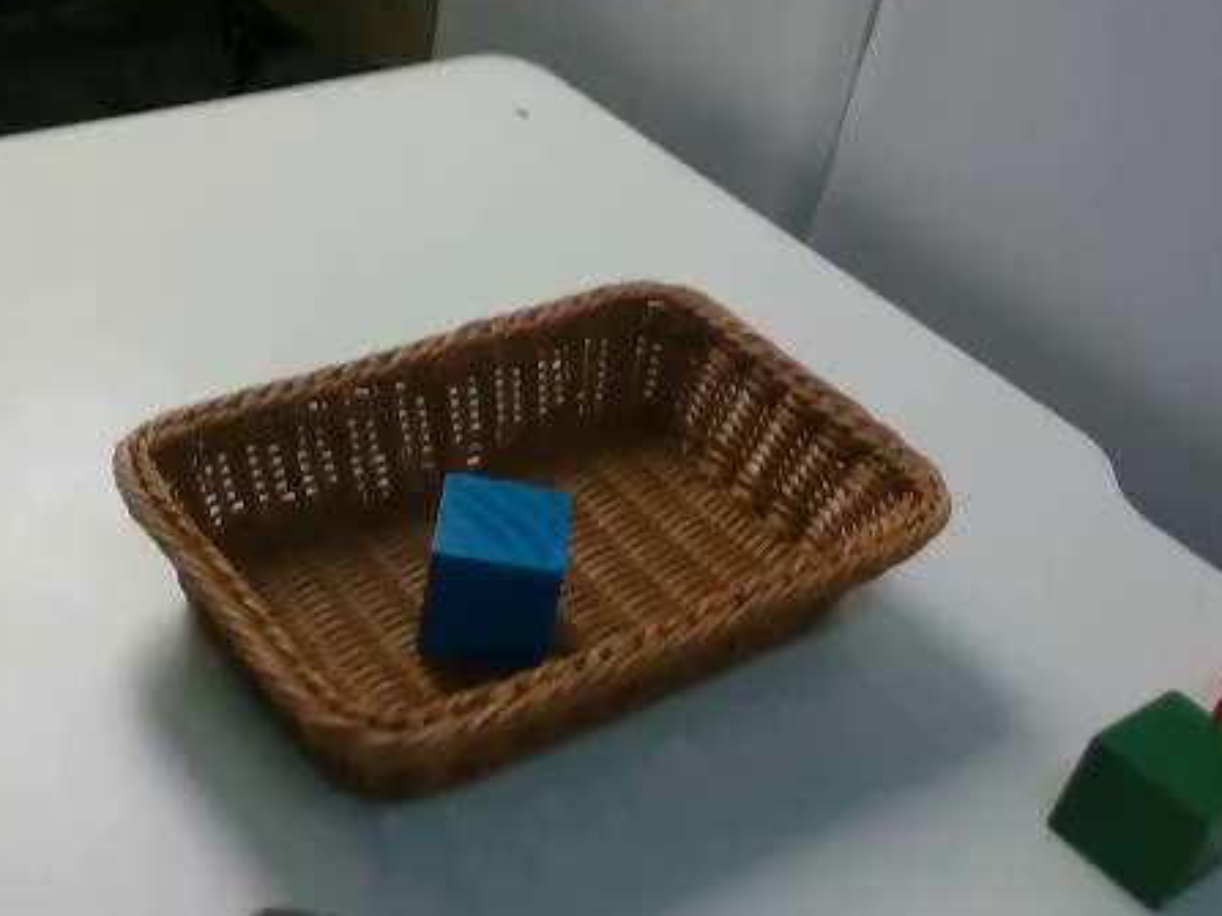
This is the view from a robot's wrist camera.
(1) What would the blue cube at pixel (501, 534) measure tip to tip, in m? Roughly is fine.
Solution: Approx. 0.07 m.
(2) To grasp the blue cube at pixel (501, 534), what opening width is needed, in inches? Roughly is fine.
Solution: Approx. 2 in.
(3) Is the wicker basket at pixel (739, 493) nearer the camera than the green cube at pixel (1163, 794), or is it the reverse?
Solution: The green cube.
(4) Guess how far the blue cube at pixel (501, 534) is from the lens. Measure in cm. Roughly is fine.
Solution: Approx. 62 cm.
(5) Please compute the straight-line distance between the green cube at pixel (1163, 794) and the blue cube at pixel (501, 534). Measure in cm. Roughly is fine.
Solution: Approx. 25 cm.
